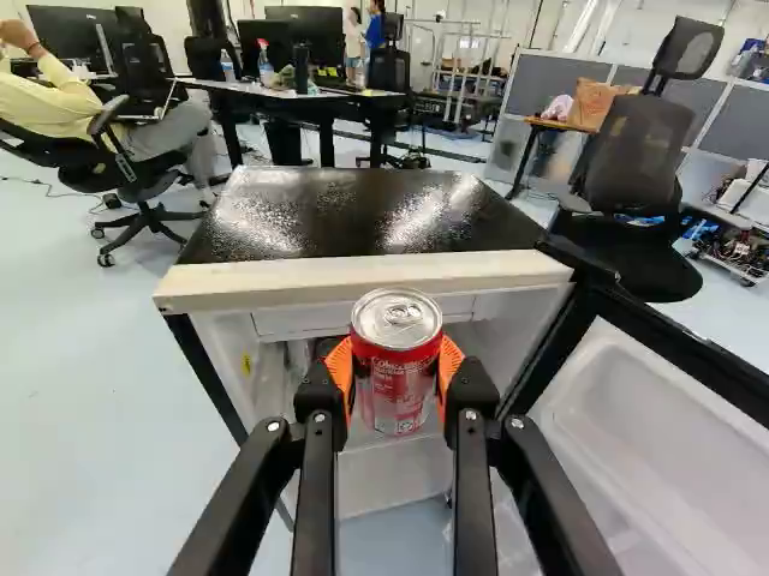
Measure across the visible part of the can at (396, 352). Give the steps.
True size ≈ 10.8 cm
Edge pixels: (396, 288), (396, 435)
Apparent size = 435 − 288 = 147 px
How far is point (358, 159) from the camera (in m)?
3.542
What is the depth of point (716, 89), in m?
2.227
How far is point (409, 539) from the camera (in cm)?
74.8
